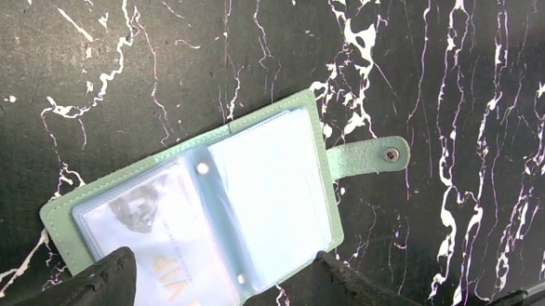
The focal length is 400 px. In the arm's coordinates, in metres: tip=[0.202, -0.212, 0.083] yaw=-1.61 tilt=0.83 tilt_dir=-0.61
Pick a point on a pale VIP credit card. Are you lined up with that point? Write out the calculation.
Pale VIP credit card: pixel (152, 219)
Where the gripper would land if it went straight down: (162, 225)
Offset right in the image: about -0.006 m
Offset up in the image: about 0.003 m
Image right, in the arm's axes = (cos(yaw), sin(yaw)) = (cos(-1.61), sin(-1.61)) = (-0.039, -0.999)
Image up, in the arm's axes = (-sin(yaw), cos(yaw)) = (0.999, -0.039)
Move = offset right * image right + offset up * image up = -0.006 * (-0.039, -0.999) + 0.003 * (0.999, -0.039) = (0.003, 0.006) m
New position = tip + move = (0.202, -0.212) + (0.003, 0.006) = (0.205, -0.206) m
Length of the move = sqrt(0.003^2 + 0.006^2) = 0.007 m
Lined up (within 0.02 m)? 0.007 < 0.02, so yes
